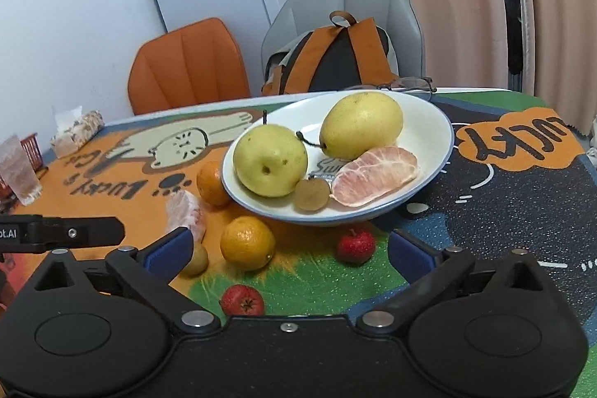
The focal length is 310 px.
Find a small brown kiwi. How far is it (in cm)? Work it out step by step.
Pixel: (311, 194)
Opposite edges: (294, 194), (329, 194)
Apparent size = 329 − 294 = 35 px
Real size ≈ 2.8 cm
Depth = focal length × real size ÷ apparent size = 310 × 2.8 ÷ 35 = 24.8 cm
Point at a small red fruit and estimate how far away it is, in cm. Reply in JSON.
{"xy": [239, 299], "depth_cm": 16.7}
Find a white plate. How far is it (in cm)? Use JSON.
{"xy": [427, 134], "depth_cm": 25.2}
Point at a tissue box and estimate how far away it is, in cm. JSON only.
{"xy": [70, 140], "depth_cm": 58.2}
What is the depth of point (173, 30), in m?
1.172
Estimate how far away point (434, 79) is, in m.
1.347
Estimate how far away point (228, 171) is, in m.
0.266
